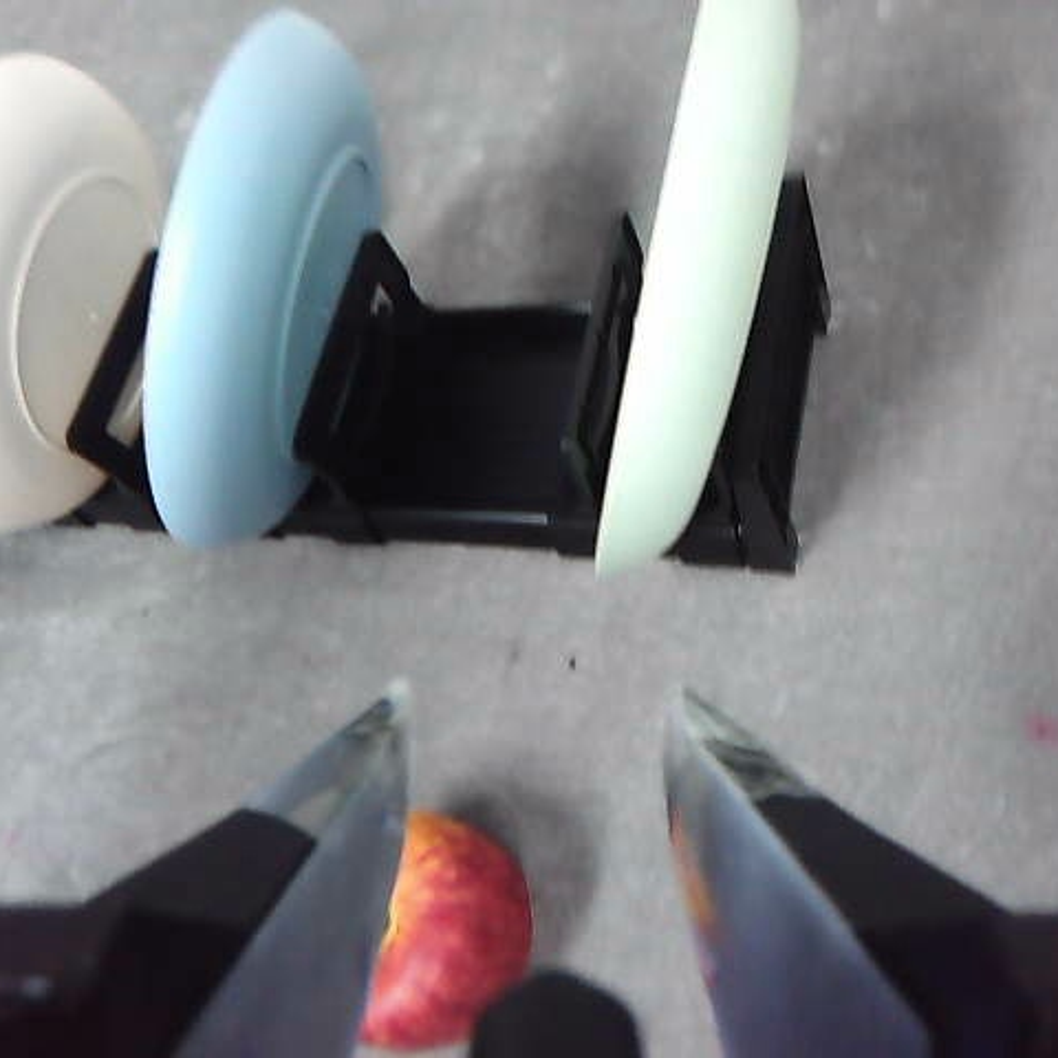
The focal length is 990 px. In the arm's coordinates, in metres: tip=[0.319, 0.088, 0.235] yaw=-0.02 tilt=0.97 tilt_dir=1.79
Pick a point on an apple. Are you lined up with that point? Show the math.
Apple: pixel (446, 926)
Going straight down, the gripper lands at: (762, 963)
Error right in the image ≈ -0.082 m
Error up in the image ≈ 0.004 m
Image right, in the arm's axes = (cos(yaw), sin(yaw)) = (cos(-0.02), sin(-0.02)) = (1.000, -0.020)
Image up, in the arm's axes = (-sin(yaw), cos(yaw)) = (0.020, 1.000)
Move = error right × image right + error up × image up = -0.082 × (1.000, -0.020) + 0.004 × (0.020, 1.000) = (-0.082, 0.006) m
Target = tip + move = (0.319, 0.088) + (-0.082, 0.006) = (0.237, 0.094) m
Distance to move = √((-0.082)² + 0.006²) = 0.082 m
Lined up (within 0.02 m)? 0.082 ≥ 0.02, so no
